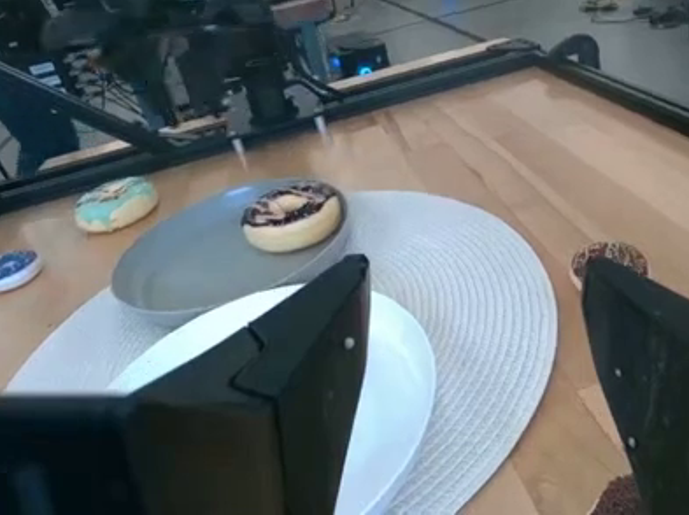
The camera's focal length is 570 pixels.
Is the chocolate donut near (293, 218) within a radius of 760 mm around the gripper fingertips?
yep
How far off is the white plate near (398, 389) from the fingertips in each gripper direction?
26 mm to the left, then 149 mm down, then 153 mm forward
